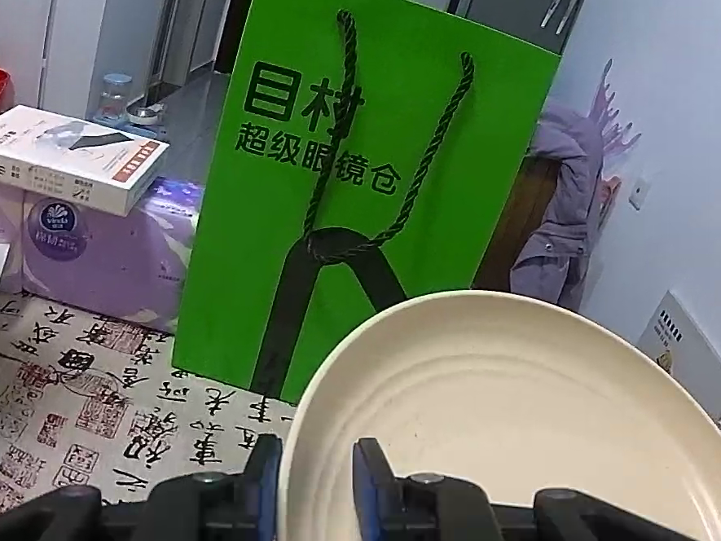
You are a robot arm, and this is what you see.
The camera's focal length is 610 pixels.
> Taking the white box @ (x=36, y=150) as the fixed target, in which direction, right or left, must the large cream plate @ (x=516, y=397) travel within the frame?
left
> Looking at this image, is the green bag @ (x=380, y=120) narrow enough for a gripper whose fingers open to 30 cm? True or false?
True.
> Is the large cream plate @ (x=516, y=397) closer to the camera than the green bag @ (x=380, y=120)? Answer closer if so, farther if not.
closer
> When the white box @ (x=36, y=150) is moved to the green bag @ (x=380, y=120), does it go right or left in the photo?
right
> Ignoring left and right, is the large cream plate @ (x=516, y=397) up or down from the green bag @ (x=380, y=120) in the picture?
down
